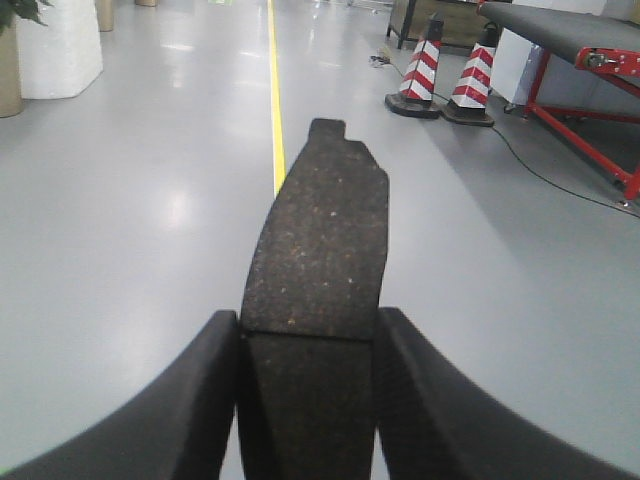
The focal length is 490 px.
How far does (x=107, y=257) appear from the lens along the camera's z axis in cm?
168.7

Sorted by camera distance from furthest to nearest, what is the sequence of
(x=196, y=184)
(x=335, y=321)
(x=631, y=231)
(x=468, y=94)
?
(x=468, y=94)
(x=631, y=231)
(x=196, y=184)
(x=335, y=321)

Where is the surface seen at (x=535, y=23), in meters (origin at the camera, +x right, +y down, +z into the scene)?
(1.201, -1.029, 2.611)

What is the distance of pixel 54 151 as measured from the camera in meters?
2.287

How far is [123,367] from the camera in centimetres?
131.2

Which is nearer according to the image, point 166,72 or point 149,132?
point 149,132

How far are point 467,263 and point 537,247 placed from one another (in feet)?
1.341

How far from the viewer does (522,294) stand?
6.075ft

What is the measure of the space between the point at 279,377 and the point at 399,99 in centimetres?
357.2

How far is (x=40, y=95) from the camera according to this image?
276.5cm

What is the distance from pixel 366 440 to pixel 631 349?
1.878 m

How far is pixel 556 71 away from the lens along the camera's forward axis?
356.4 centimetres

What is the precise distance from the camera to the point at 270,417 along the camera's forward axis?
12.2cm

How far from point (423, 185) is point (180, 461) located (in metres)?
2.554

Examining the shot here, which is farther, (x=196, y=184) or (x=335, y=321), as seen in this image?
(x=196, y=184)

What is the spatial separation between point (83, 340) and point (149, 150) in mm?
1256

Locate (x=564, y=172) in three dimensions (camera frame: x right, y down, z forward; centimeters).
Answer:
(152.8, -27.7, 294.8)

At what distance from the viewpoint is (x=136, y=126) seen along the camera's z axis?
8.663 feet

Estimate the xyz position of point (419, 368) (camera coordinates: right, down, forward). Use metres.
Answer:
(0.022, 0.029, 0.097)

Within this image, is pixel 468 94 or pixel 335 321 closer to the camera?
pixel 335 321

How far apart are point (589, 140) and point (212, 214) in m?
2.794

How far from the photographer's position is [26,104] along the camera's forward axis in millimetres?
2694

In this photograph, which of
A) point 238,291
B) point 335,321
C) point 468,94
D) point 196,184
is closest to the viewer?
point 335,321
